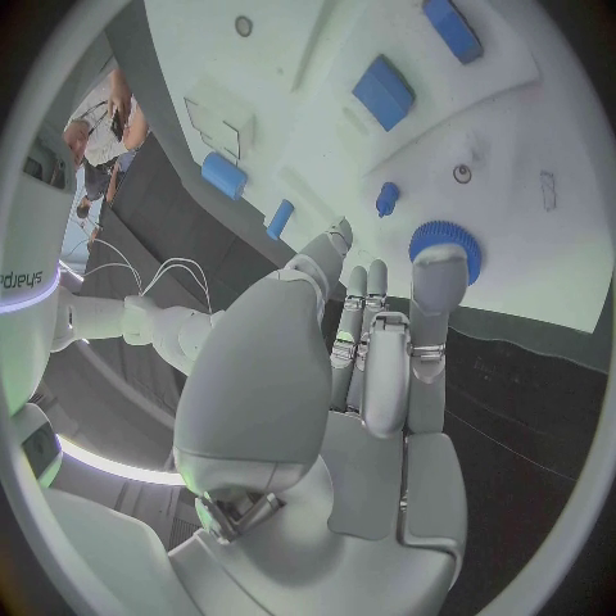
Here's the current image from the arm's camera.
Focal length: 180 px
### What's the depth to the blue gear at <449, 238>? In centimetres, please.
about 9.2 centimetres

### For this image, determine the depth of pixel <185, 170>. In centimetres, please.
about 33.9 centimetres

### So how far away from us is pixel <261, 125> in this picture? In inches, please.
about 4.7 inches

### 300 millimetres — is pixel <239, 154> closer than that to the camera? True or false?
true

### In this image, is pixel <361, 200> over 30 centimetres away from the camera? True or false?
false

